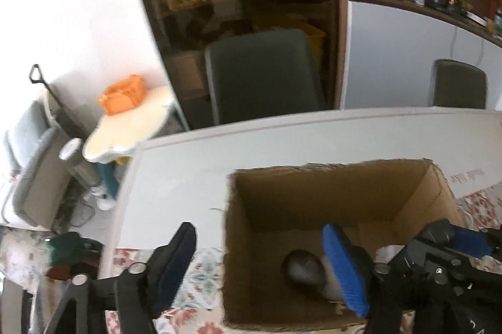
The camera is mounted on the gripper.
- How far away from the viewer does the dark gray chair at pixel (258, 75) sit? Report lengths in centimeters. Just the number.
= 70.9
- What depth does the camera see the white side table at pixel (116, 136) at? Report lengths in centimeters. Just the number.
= 100.8
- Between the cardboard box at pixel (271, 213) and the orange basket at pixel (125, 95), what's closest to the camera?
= cardboard box
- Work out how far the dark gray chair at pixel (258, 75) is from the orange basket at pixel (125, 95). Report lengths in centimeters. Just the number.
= 89.0
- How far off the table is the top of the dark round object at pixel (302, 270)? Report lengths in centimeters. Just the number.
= 6.7
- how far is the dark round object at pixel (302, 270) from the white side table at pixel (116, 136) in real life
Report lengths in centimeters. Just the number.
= 118.5
